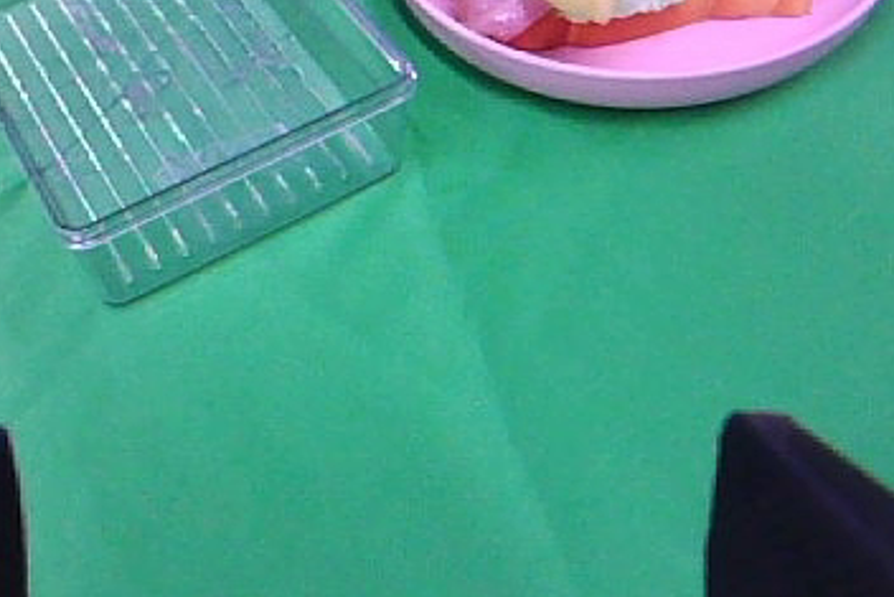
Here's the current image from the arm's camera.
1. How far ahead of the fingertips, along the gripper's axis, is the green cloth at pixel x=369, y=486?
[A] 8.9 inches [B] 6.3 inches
A
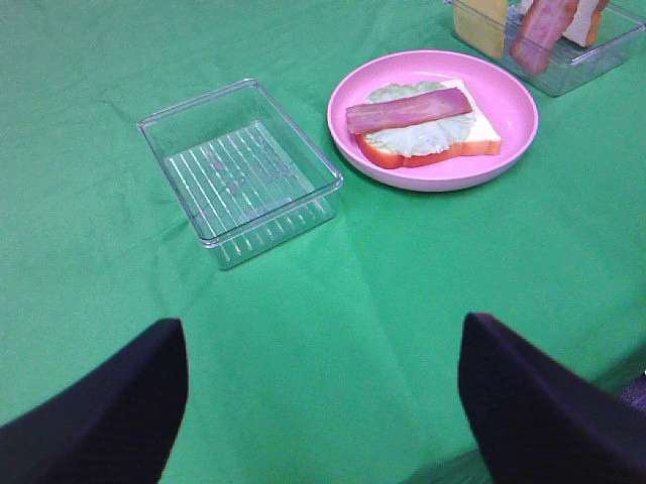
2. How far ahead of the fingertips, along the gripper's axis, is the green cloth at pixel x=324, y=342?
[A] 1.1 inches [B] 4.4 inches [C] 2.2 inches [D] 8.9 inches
D
